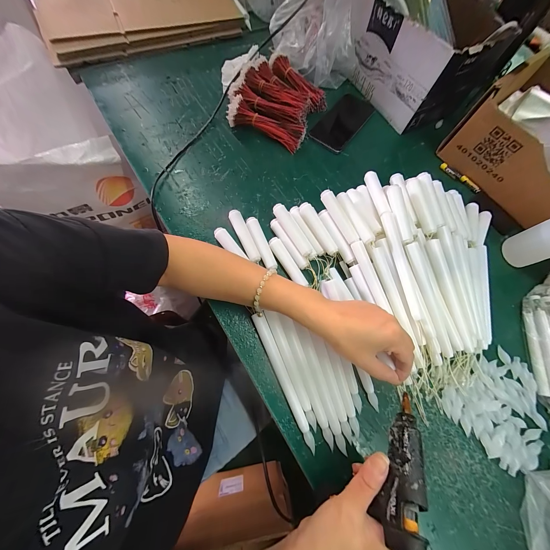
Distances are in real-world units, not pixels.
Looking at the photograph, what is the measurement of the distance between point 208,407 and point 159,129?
0.535 m

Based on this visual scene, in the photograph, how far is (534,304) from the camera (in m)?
0.348

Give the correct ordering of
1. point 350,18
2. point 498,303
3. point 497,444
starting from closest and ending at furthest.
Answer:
point 497,444
point 498,303
point 350,18

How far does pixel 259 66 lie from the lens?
0.456 meters

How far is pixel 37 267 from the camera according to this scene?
17.5 cm

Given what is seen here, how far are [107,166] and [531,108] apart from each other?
0.779 meters

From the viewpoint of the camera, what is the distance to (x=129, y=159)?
1.276 feet

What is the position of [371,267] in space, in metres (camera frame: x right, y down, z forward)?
(0.136, -0.011, 0.324)

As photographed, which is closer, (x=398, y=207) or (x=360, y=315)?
(x=360, y=315)

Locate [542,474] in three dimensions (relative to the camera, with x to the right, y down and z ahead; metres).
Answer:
(0.316, 0.236, 0.273)

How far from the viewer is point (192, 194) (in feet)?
1.266

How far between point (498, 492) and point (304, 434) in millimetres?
241

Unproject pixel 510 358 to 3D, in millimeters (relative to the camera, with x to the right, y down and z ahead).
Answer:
(331, 117, 325)

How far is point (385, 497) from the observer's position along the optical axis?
0.198 meters

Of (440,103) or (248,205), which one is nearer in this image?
(248,205)

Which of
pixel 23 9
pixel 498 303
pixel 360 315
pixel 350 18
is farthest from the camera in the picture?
pixel 23 9

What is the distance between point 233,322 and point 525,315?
1.437 feet

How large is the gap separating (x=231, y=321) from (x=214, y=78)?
1.713ft

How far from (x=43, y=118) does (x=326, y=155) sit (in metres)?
0.690

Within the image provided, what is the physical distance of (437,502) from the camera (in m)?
0.267

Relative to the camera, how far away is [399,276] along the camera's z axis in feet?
1.012

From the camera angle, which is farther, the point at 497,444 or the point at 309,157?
the point at 309,157

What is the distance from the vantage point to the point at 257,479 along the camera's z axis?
0.805 metres
